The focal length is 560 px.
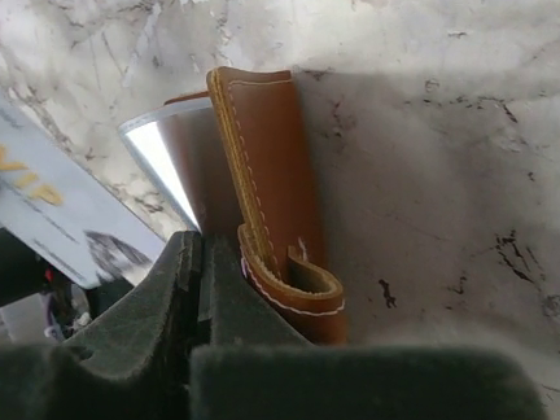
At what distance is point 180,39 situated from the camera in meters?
0.22

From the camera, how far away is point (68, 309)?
457 mm

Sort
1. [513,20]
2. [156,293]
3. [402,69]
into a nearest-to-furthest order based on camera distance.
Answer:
[156,293], [513,20], [402,69]

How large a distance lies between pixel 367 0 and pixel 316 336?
0.09 meters

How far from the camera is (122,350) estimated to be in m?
0.07

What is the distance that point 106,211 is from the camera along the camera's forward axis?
0.572 feet

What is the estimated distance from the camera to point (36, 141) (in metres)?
0.16

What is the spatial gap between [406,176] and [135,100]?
0.506 feet

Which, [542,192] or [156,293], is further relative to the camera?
[542,192]

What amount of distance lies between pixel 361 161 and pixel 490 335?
2.31 inches

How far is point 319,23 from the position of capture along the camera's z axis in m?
0.16

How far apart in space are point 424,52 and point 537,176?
40 mm

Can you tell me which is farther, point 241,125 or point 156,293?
point 241,125

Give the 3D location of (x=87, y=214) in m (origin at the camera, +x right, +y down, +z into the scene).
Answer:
(-0.062, 0.001, 0.177)

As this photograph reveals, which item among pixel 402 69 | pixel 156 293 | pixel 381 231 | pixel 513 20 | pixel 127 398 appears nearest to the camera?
pixel 127 398

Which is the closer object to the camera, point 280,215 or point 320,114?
point 280,215

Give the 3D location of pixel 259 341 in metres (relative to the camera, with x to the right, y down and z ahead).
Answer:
(-0.003, 0.018, 0.079)

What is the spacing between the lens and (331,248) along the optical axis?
193 millimetres

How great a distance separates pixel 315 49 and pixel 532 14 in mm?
64

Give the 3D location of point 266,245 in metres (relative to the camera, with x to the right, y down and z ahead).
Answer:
(-0.003, 0.008, 0.126)

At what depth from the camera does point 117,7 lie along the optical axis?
25.0cm

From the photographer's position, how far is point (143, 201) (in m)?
0.29
